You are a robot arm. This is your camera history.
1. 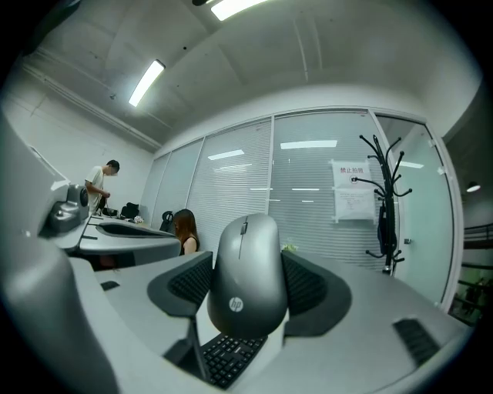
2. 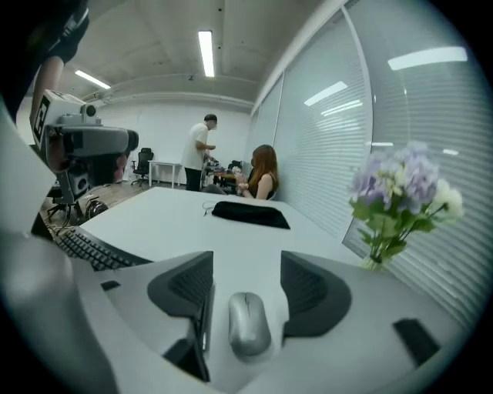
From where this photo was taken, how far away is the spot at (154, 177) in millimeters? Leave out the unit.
3139

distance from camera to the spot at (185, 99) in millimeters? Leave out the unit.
2684

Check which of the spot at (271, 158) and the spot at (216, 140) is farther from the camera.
spot at (216, 140)

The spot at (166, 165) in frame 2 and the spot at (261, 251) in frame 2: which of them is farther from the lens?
spot at (166, 165) in frame 2

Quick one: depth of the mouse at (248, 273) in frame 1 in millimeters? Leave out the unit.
71

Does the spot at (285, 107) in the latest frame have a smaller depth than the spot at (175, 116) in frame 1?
yes

